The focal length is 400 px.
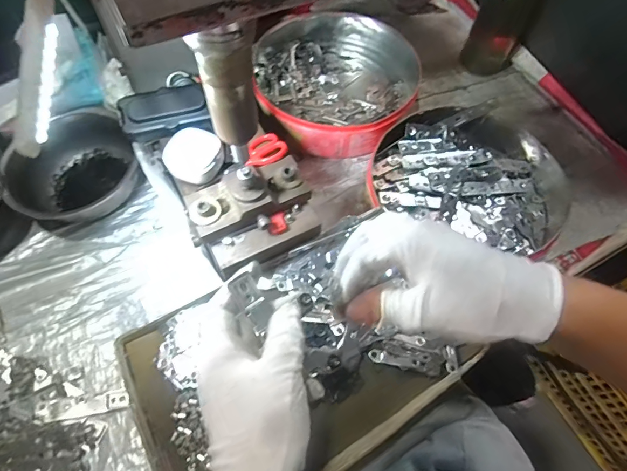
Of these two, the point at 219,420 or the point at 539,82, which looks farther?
the point at 539,82

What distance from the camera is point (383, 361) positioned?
374mm

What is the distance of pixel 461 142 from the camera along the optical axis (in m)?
0.560

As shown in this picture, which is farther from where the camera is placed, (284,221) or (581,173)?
(581,173)

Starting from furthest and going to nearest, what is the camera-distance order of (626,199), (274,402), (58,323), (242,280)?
1. (626,199)
2. (58,323)
3. (242,280)
4. (274,402)

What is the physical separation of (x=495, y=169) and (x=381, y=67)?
25.1 cm

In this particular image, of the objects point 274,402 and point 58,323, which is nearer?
point 274,402

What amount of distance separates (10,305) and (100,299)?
0.096m

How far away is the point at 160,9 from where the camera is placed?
0.161m

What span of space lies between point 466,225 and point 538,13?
15.14 inches

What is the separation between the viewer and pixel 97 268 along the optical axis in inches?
18.89

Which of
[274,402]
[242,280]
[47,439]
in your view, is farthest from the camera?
[47,439]

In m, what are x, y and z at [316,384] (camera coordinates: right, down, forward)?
(0.002, 0.102, 0.271)

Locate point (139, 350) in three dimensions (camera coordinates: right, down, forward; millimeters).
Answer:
(-165, 110, 377)

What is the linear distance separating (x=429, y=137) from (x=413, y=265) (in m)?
0.359

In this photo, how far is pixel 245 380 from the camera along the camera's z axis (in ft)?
0.765

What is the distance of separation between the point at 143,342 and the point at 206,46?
0.918ft

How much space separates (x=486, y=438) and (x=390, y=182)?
33.9cm

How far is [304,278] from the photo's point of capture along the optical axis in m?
0.407

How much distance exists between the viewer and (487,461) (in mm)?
464

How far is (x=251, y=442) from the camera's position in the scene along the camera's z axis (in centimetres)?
22.2

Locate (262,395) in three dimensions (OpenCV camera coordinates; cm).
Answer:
(-3.0, 9.3, 23.1)

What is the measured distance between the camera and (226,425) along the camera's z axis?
0.229 m
